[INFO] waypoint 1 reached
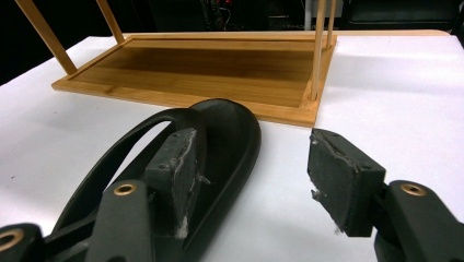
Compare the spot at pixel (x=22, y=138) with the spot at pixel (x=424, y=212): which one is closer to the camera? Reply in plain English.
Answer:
Comparing the spot at pixel (x=22, y=138) with the spot at pixel (x=424, y=212), the nearer to the camera is the spot at pixel (x=424, y=212).
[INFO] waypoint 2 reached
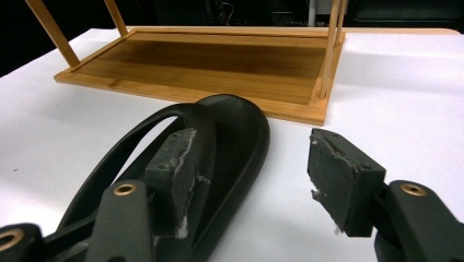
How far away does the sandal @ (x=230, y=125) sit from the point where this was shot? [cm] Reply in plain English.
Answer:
Seen from the camera, the sandal @ (x=230, y=125) lies at a depth of 24.7 centimetres.
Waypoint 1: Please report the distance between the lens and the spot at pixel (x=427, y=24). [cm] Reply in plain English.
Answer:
The photo places the spot at pixel (x=427, y=24) at a depth of 92.5 centimetres.
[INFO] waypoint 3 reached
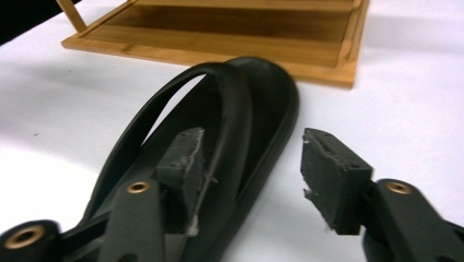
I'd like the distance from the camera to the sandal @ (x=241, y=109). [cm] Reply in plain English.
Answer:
Looking through the camera, the sandal @ (x=241, y=109) is about 16.7 centimetres away.
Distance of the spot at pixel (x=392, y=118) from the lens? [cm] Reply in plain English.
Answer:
The estimated depth of the spot at pixel (x=392, y=118) from the camera is 21.3 centimetres.
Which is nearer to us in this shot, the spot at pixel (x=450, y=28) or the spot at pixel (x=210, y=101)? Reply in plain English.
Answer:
The spot at pixel (x=450, y=28) and the spot at pixel (x=210, y=101) differ in depth, and the closer of them is the spot at pixel (x=210, y=101).
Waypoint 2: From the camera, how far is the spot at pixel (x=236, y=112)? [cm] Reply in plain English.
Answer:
The estimated depth of the spot at pixel (x=236, y=112) from the camera is 25.7 centimetres.
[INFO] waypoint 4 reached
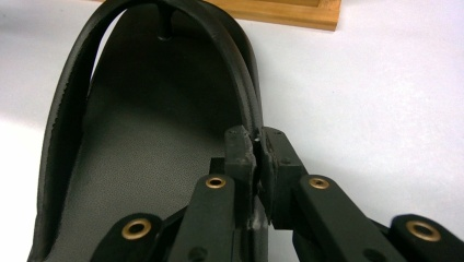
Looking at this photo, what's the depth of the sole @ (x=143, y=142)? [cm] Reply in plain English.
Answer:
Measured from the camera, the sole @ (x=143, y=142) is 16.2 centimetres away.
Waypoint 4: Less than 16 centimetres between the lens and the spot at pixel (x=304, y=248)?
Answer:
yes
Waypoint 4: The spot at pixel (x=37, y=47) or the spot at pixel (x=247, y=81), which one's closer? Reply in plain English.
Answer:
Of the spot at pixel (x=247, y=81) and the spot at pixel (x=37, y=47), the one in front from the camera's view is the spot at pixel (x=247, y=81).
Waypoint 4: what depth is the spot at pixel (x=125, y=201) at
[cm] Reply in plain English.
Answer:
As far as I can tell, the spot at pixel (x=125, y=201) is 14.3 centimetres from the camera.
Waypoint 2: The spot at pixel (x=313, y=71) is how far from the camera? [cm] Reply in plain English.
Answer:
Seen from the camera, the spot at pixel (x=313, y=71) lies at a depth of 32.3 centimetres.
